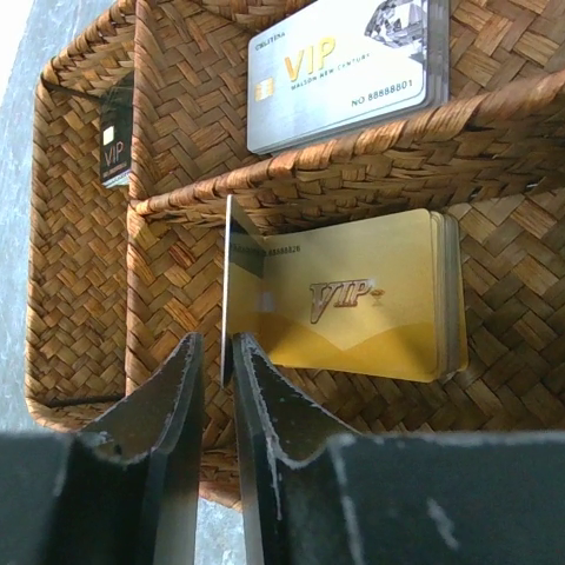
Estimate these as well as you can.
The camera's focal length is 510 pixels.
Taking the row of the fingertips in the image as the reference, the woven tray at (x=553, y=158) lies above it.
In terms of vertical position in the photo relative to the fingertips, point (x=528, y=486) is further down.
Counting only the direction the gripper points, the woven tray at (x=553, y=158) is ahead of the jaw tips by 2.1 centimeters.
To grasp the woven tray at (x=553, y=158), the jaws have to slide right.
